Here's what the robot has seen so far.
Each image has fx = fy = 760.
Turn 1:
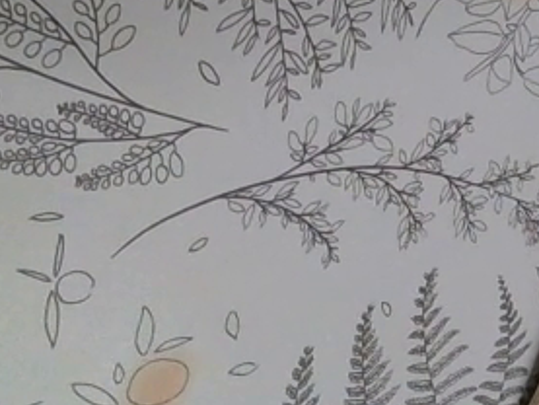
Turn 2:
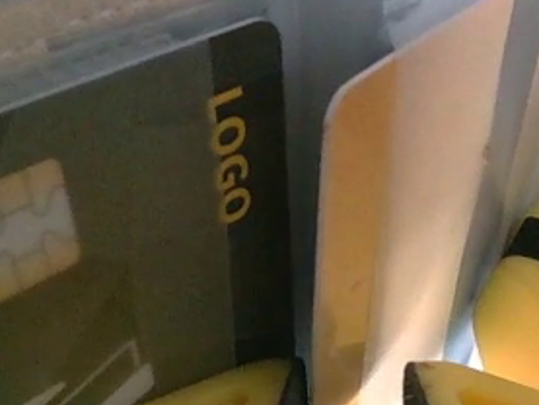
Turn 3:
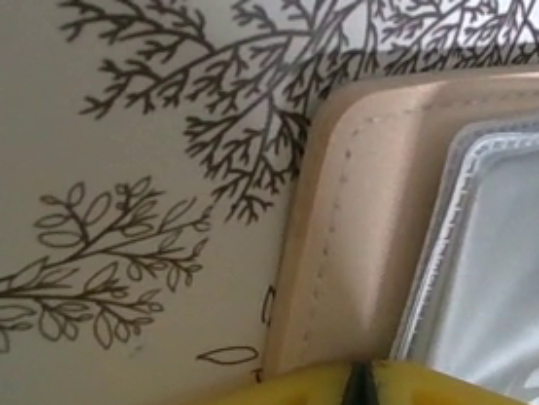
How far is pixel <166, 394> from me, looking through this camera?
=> 83 mm from the camera.
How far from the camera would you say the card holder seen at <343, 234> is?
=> The depth is 82 mm.
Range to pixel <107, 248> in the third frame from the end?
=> It's 139 mm away.
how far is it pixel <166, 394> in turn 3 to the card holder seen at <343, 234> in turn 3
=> approx 25 mm
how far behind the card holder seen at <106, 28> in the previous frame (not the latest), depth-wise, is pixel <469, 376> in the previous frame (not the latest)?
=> Roughly 20 mm farther from the camera.
